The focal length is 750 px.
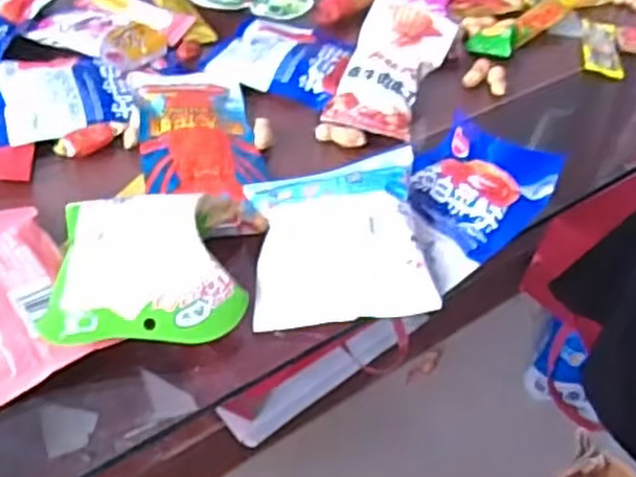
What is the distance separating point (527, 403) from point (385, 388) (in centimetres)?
19.5

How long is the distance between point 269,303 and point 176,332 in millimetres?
69

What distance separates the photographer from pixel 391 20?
26.77 inches

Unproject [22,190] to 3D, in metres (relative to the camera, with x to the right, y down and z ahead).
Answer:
(-0.226, -0.036, 0.566)

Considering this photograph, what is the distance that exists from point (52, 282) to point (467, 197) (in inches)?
11.62

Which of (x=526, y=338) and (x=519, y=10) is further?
(x=526, y=338)

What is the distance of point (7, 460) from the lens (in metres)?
0.769

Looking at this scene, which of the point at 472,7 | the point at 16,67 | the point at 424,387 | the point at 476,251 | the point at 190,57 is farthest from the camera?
the point at 424,387

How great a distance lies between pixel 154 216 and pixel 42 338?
0.104m

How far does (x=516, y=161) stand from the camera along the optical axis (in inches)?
21.77

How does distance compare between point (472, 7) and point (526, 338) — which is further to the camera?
point (526, 338)

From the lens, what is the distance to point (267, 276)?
1.651 ft

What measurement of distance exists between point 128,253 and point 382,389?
0.638 m

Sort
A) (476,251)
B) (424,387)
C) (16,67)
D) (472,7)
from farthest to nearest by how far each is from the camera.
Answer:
(424,387), (472,7), (16,67), (476,251)

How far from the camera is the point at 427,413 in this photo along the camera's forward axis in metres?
1.045

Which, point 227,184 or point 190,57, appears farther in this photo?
point 190,57

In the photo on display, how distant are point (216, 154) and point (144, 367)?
0.348 meters

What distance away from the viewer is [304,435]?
0.987m

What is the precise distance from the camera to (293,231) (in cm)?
50.6

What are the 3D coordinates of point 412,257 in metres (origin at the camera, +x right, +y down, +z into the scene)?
(0.061, 0.012, 0.494)

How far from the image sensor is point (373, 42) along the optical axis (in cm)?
68.3

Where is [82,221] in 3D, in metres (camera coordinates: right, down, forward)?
(-0.160, -0.012, 0.503)

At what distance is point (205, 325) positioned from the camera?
1.543ft
